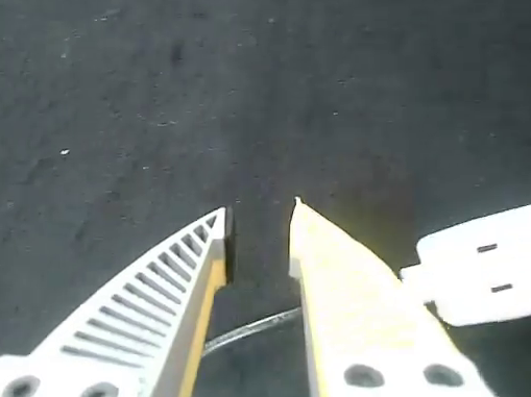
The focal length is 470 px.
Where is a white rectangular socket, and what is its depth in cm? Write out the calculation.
Pixel: (520, 263)
Edge pixels: (491, 215), (514, 318)
Size in pixels = sqrt((514 - 491)^2 + (318 - 215)^2) = 106 px
Physical size ≈ 3.0 cm
Distance = focal length * physical size / size in pixels = 470 * 3.0 / 106 = 13.3 cm
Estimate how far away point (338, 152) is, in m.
0.17
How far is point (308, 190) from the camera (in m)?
0.17
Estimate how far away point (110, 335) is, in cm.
8.3
